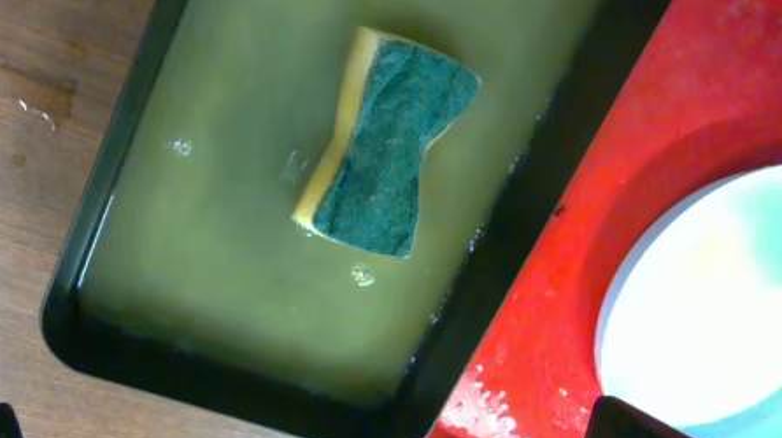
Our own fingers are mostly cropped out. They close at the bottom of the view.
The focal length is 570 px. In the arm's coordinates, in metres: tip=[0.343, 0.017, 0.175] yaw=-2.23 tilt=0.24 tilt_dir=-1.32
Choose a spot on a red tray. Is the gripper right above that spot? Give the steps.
Red tray: pixel (746, 91)
Where the gripper would land: (248, 200)
Offset right in the picture ≈ 0.260 m
Offset up in the picture ≈ 0.052 m
Picture right, in the arm's axes = (cos(yaw), sin(yaw)) = (cos(-2.23), sin(-2.23)) = (-0.612, -0.790)
Picture up, in the arm's axes = (-sin(yaw), cos(yaw)) = (0.790, -0.612)
Move = offset right × picture right + offset up × picture up = 0.260 × (-0.612, -0.790) + 0.052 × (0.790, -0.612) = (-0.118, -0.237) m
Target = tip + move = (0.343, 0.017) + (-0.118, -0.237) = (0.225, -0.220) m
Length of the move = √((-0.118)² + (-0.237)²) = 0.265 m
Lined up (within 0.02 m)? 0.265 ≥ 0.02, so no
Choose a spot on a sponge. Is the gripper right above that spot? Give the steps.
Sponge: pixel (409, 90)
Where the gripper would land: (248, 200)
Offset right in the picture ≈ 0.067 m
Offset up in the picture ≈ 0.052 m
Picture right, in the arm's axes = (cos(yaw), sin(yaw)) = (cos(-2.23), sin(-2.23)) = (-0.612, -0.790)
Picture up, in the arm's axes = (-sin(yaw), cos(yaw)) = (0.790, -0.612)
Move = offset right × picture right + offset up × picture up = 0.067 × (-0.612, -0.790) + 0.052 × (0.790, -0.612) = (0.000, -0.085) m
Target = tip + move = (0.343, 0.017) + (0.000, -0.085) = (0.343, -0.068) m
Length of the move = √(0.000² + (-0.085)²) = 0.085 m
Lined up (within 0.02 m)? 0.085 ≥ 0.02, so no
